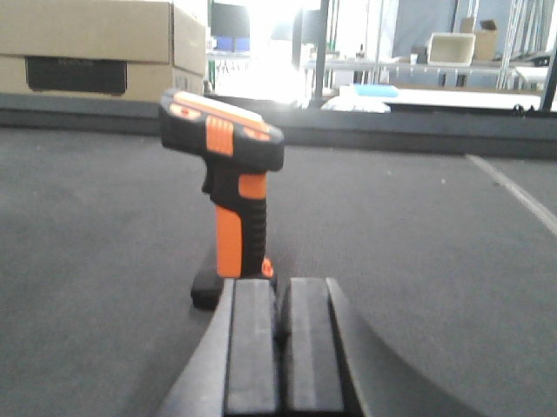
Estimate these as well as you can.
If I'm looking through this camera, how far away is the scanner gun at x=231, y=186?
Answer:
~351 mm
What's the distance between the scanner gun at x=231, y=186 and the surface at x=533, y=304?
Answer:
~306 mm
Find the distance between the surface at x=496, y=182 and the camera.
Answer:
~767 mm
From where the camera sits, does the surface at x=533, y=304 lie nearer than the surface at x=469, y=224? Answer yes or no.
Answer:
yes
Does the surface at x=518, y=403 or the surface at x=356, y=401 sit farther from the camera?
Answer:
the surface at x=518, y=403
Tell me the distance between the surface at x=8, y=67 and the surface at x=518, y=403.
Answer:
~1172 mm
